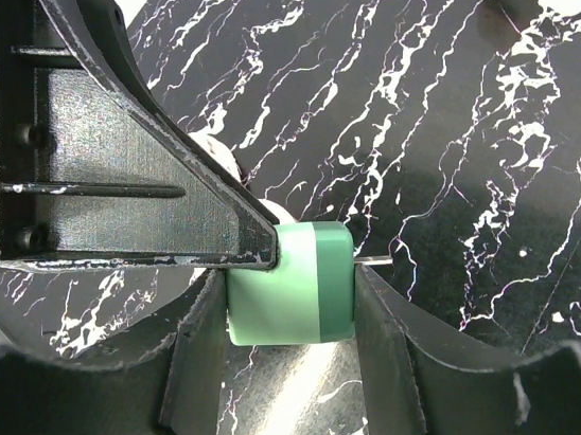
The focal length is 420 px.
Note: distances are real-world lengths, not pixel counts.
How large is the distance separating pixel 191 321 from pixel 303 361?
25.4 cm

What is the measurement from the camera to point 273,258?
136 mm

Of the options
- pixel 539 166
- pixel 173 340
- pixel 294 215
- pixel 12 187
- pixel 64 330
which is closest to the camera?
pixel 173 340

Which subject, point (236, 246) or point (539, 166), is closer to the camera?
point (236, 246)

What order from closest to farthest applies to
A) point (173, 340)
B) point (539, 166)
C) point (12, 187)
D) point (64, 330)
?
point (173, 340), point (12, 187), point (539, 166), point (64, 330)

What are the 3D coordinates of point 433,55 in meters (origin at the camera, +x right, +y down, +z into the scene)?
(0.133, -0.151, 0.385)

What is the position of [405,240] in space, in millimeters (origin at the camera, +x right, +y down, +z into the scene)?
(93, 19, 334)

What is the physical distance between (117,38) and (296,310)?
121 millimetres

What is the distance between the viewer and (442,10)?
39.9 centimetres

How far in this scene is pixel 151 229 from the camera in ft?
0.43

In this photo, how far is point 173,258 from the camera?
13.1cm

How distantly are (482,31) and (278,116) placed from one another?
206 millimetres

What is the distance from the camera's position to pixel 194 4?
1.780 feet

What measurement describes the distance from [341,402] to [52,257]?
0.819ft

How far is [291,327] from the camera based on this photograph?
5.61 inches

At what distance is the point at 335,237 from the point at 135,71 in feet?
0.33

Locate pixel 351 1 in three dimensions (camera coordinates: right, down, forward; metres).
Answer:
(0.066, -0.233, 0.445)

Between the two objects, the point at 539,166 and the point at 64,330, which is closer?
the point at 539,166

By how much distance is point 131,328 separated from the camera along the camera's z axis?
9.2cm

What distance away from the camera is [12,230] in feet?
0.38

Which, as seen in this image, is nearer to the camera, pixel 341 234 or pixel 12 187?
pixel 12 187

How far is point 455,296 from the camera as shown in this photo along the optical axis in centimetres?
30.5

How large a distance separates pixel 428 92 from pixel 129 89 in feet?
0.96
